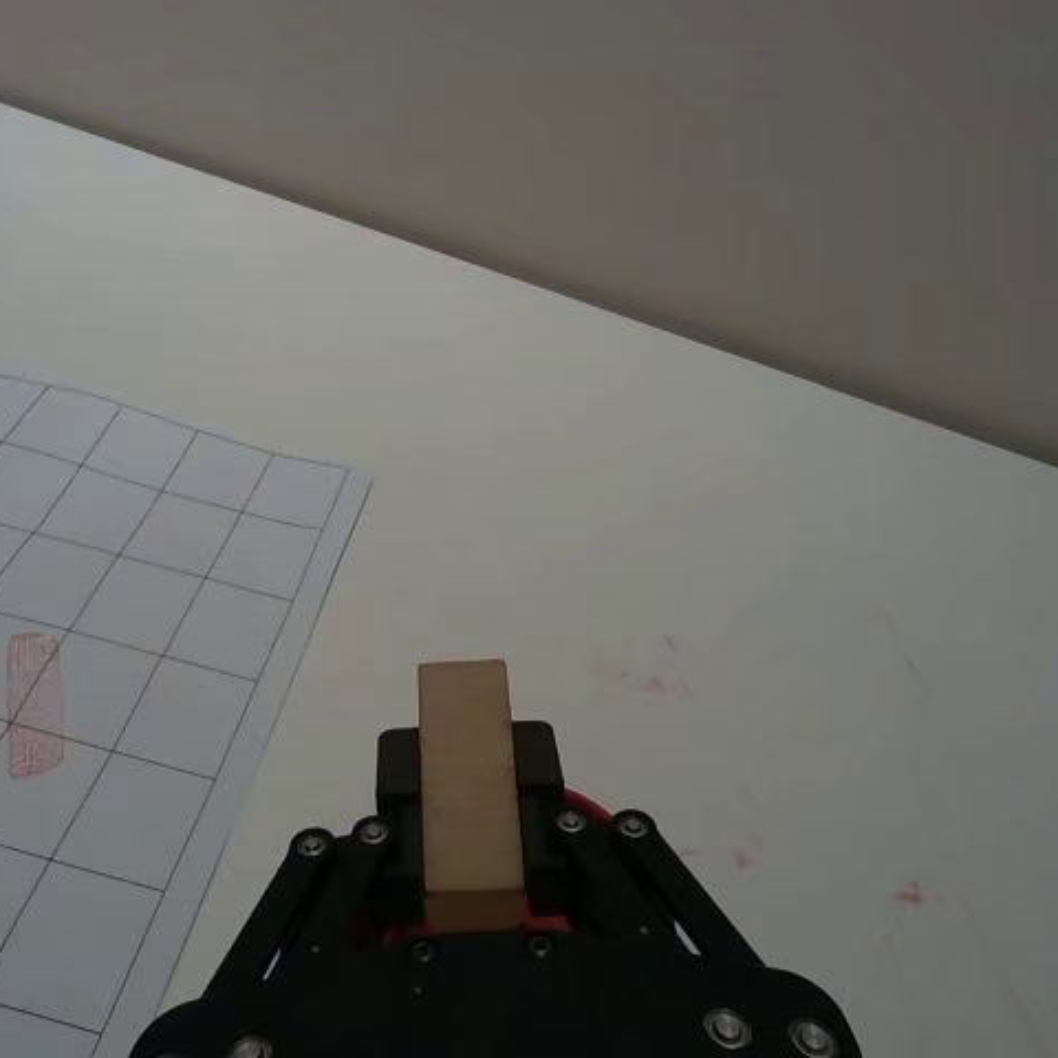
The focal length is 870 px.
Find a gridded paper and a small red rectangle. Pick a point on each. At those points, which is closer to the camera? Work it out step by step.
Gridded paper: pixel (7, 574), depth ≈ 24.3 cm
Small red rectangle: pixel (29, 708), depth ≈ 22.1 cm
Comparison: 22.1 < 24.3
Closer: small red rectangle
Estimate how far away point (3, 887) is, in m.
0.19
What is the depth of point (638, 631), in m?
0.27
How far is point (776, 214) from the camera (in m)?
0.35
